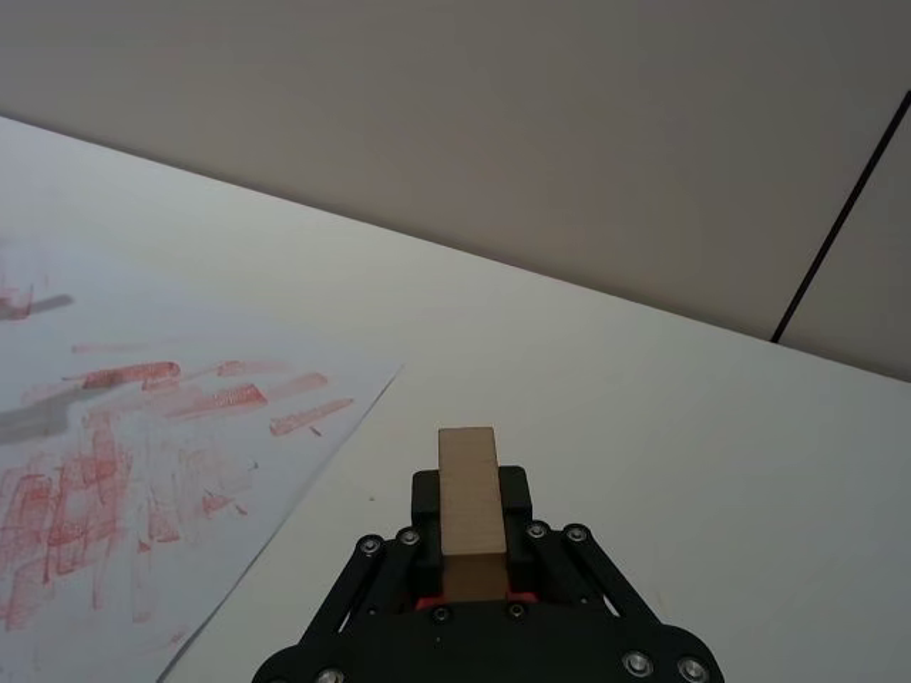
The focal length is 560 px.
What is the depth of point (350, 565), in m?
0.14
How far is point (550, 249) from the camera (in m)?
0.40
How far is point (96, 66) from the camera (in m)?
0.46
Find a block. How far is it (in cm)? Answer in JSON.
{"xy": [473, 500], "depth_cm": 15.4}
